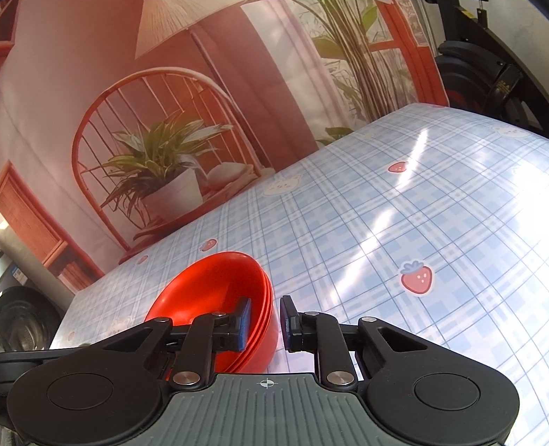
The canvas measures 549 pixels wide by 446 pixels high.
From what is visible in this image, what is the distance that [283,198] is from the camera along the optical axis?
13.85 inches

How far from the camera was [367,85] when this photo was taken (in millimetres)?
490

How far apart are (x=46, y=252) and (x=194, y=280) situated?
68.7 cm

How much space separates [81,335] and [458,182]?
591 millimetres

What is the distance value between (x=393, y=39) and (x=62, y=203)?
86.7 centimetres

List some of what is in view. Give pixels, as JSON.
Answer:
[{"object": "bike", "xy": [486, 76]}]

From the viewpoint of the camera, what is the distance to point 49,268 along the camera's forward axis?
1.846ft

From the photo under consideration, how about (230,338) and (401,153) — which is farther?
(401,153)

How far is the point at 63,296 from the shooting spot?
1050 mm

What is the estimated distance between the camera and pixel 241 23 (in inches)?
15.39

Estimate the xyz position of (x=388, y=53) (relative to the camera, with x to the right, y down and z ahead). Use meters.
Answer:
(0.251, -0.374, 0.445)

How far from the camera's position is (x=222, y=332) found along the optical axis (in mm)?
84

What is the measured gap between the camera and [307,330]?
9.1cm

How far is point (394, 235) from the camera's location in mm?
208

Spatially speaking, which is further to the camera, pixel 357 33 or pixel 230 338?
pixel 357 33

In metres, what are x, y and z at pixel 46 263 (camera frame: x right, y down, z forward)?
(-0.682, 0.109, 0.554)

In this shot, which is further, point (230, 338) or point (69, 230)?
point (69, 230)

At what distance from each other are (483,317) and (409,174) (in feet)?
0.599
